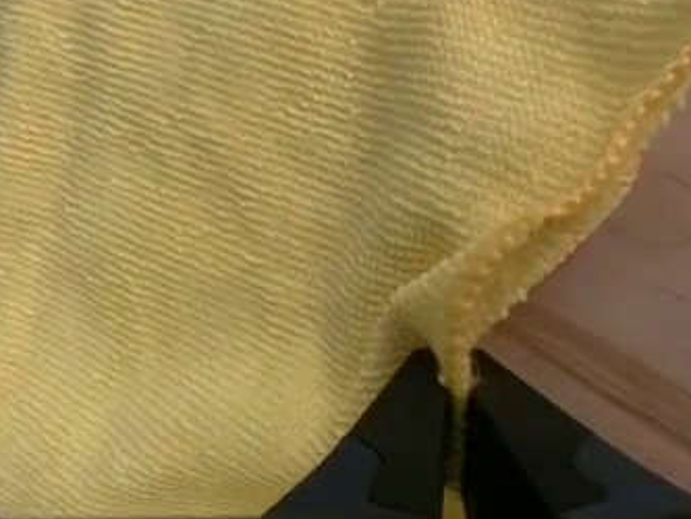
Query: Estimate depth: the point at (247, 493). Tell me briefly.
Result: The camera sees the point at (247, 493) at a depth of 136 mm.
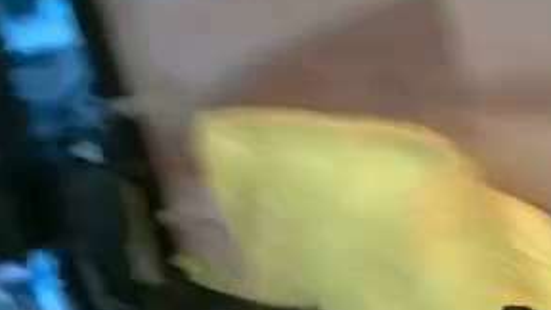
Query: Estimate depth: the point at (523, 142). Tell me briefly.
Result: The camera sees the point at (523, 142) at a depth of 149 mm.
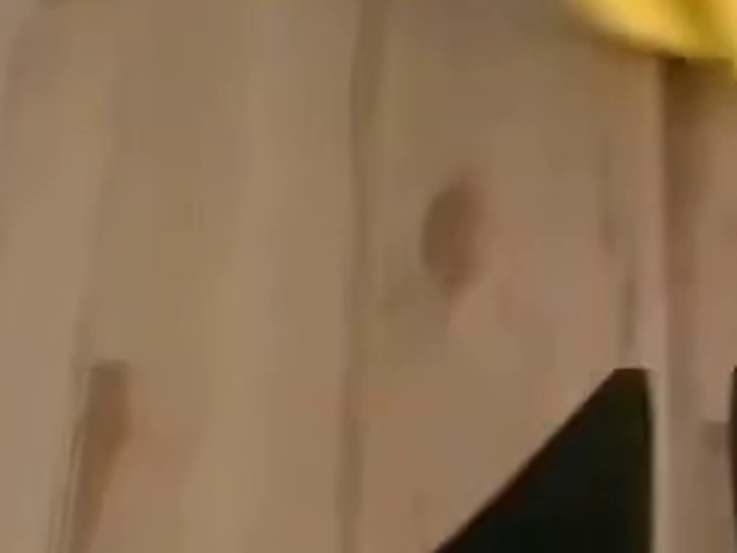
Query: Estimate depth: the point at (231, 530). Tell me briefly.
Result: The camera sees the point at (231, 530) at a depth of 299 mm.
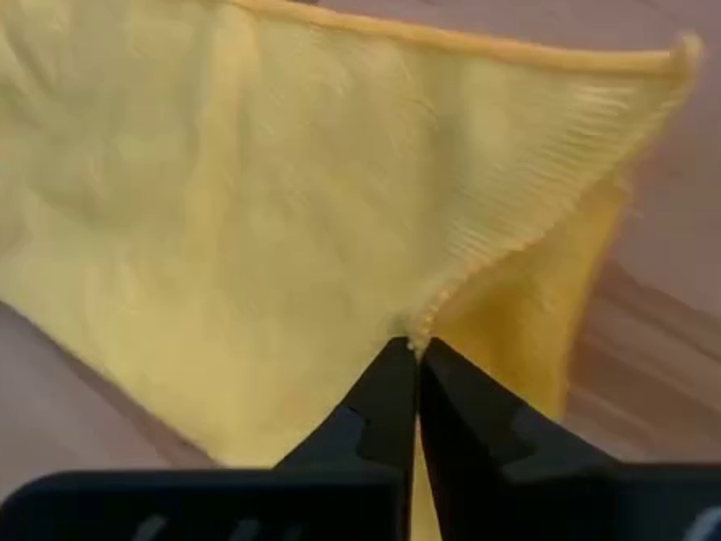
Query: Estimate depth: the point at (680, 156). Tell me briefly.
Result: The camera sees the point at (680, 156) at a depth of 117 mm.
